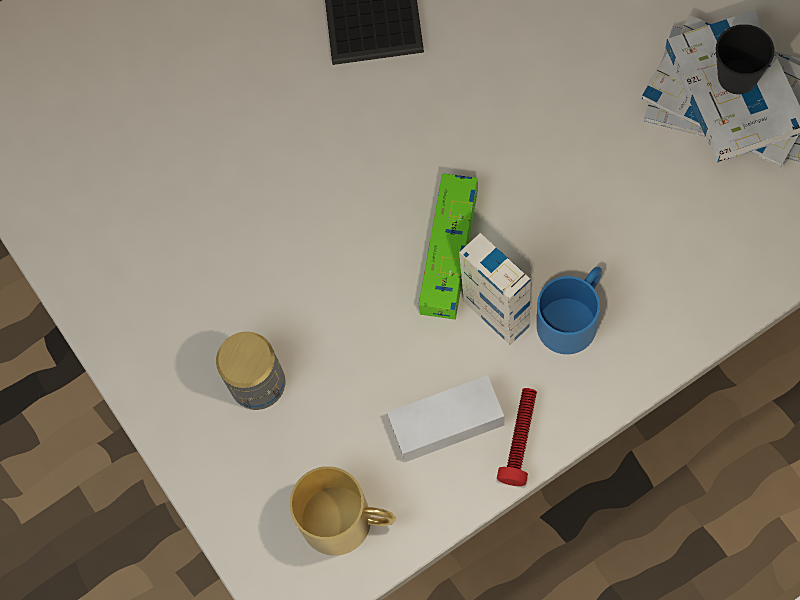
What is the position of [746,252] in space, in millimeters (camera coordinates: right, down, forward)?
(459, -63, 2139)

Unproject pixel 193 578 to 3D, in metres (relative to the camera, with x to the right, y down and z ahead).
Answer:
(-0.352, 0.475, 2.751)

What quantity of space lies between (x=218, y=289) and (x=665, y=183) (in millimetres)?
620

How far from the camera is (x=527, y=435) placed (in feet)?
6.750

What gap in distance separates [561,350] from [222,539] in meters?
0.499

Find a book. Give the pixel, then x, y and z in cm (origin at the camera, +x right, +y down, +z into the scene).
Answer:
[726, 110], at (43.7, -25.4, 215.9)

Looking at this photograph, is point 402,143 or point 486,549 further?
point 486,549

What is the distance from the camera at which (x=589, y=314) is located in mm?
2120

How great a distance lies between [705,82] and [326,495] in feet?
2.464

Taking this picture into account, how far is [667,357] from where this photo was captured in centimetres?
209.7

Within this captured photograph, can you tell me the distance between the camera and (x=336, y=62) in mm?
2269

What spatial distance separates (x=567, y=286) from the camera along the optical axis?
2.087m

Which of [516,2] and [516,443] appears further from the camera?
[516,2]

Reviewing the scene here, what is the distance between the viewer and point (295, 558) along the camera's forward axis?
2.042 metres

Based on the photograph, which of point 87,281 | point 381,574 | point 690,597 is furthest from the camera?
point 690,597

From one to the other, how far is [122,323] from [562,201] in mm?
615

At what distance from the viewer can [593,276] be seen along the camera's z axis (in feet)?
6.783

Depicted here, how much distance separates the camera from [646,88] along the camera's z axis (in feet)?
7.235
